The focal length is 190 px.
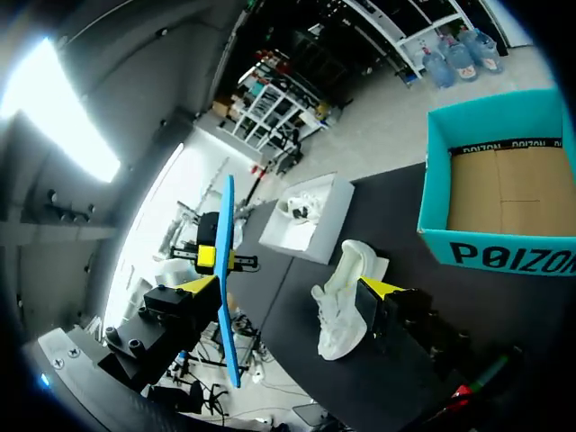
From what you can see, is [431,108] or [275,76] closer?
[431,108]

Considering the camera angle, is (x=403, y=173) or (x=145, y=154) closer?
(x=403, y=173)

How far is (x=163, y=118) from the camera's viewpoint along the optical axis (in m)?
3.661

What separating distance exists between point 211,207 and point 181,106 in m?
2.954

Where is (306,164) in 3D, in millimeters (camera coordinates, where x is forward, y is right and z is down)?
(3325, 300, -853)

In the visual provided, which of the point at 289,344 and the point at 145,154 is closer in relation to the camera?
the point at 289,344

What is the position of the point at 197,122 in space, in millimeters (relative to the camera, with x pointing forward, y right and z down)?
(4469, -2570, -2493)

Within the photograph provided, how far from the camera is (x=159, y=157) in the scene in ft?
13.126

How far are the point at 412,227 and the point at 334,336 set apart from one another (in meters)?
0.307

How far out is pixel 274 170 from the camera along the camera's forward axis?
481.2 centimetres

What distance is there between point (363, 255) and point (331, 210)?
0.234m

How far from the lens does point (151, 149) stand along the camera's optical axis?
3866 millimetres

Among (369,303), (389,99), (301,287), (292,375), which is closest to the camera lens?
(369,303)

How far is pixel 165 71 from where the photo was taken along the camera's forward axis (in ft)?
7.477

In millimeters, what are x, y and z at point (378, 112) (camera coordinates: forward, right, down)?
(2183, 1233, -1376)

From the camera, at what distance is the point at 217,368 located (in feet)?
6.941

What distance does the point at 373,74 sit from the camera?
2851mm

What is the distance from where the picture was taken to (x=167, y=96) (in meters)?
3.115

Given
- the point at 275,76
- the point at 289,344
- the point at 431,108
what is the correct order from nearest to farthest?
1. the point at 289,344
2. the point at 431,108
3. the point at 275,76

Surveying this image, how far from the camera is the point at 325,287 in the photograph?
38.3cm

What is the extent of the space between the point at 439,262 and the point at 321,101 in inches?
138.24

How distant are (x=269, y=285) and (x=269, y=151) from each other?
506.4 centimetres

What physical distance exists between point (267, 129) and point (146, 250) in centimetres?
426.8
